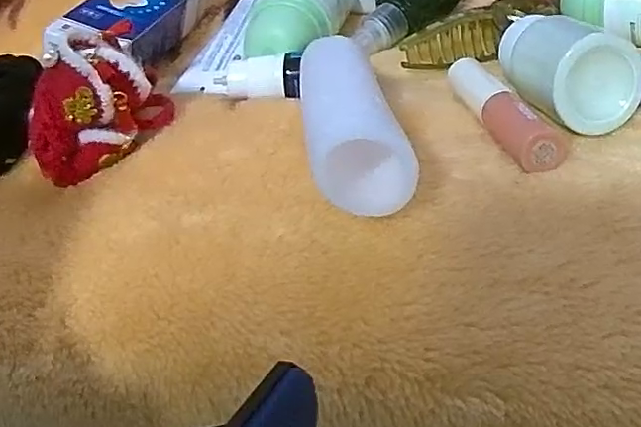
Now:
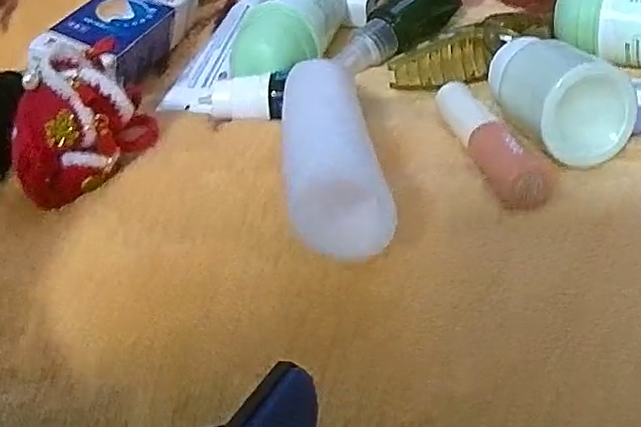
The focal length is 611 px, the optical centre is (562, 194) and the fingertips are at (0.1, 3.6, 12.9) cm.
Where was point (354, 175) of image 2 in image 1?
[375, 135]
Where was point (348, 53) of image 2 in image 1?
[360, 36]
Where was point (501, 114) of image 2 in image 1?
[513, 87]
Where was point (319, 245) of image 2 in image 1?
[342, 203]
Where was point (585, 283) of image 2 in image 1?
[600, 240]
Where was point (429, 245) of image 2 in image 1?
[447, 205]
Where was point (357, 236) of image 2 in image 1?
[379, 192]
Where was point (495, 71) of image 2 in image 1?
[506, 47]
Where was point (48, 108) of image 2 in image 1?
[66, 85]
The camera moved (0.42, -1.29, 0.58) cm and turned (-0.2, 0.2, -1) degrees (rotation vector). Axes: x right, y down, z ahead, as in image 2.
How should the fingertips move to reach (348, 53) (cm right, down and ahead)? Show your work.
Same point in image 1: (360, 36)
Lens distortion: significant, but it mostly cancels in the depth
With the camera's turn undone = (360, 36) rotated by (0.2, -0.2, 1) degrees = (360, 30)
Parallax in y = 30 - 53 = -23 px
Pixels from centre = 30 - 194 = -164 px
Depth = (focal length * move down - pixels from centre * move ahead) / parallax = (611 * (-1.29) - (-164) * 0.58) / (-23) = (-788.19 - (-95.12)) / (-23) = -693.07 / (-23) = 30.1 cm
Right of the camera: about -11.3 cm
Down from the camera: about -7.4 cm
From the fingertips = (right, down, depth) - fingertips = (-11.3, -7.4, 30.1) - (0.1, 3.6, 12.9) = (-11.4, -11.0, 17.2) cm
Between the fingers? no
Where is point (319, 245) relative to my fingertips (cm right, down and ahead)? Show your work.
Same point in image 1: (342, 203)
Lens distortion: significant, but it mostly cancels in the depth
With the camera's turn undone = (342, 203) rotated by (0.2, -0.2, 1) degrees = (339, 197)
Parallax in y = 197 - 245 = -48 px
Pixels from centre = 197 - 194 = 3 px
Depth = (focal length * move down - pixels from centre * move ahead) / parallax = (611 * (-1.29) - 3 * 0.58) / (-48) = (-788.19 - 1.74) / (-48) = -789.93 / (-48) = 16.5 cm
Right of the camera: about -7.0 cm
Down from the camera: about 1.5 cm
From the fingertips = (right, down, depth) - fingertips = (-7.0, 1.5, 16.5) - (0.1, 3.6, 12.9) = (-7.1, -2.1, 3.6) cm
Between the fingers? no
